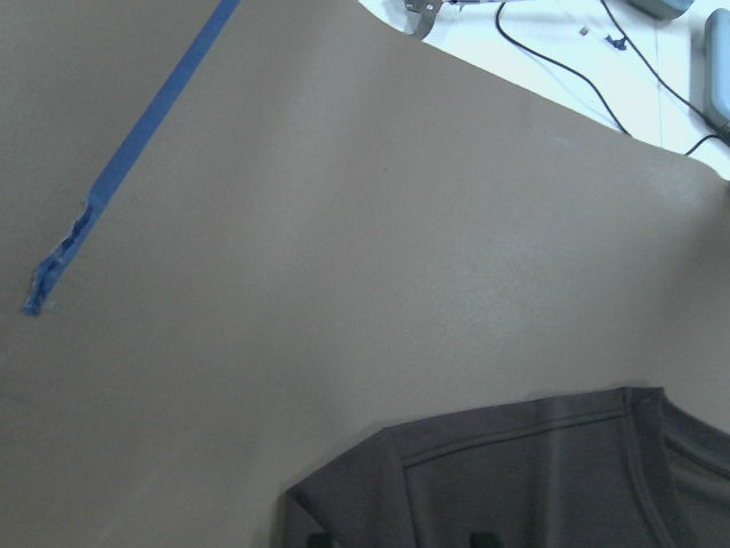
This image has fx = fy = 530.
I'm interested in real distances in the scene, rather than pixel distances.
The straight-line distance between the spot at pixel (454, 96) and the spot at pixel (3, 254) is 26.4 centimeters.
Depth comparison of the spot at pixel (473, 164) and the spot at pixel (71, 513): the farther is the spot at pixel (473, 164).
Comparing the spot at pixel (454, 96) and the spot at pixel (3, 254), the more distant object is the spot at pixel (454, 96).
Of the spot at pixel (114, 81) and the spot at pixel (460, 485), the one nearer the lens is the spot at pixel (460, 485).
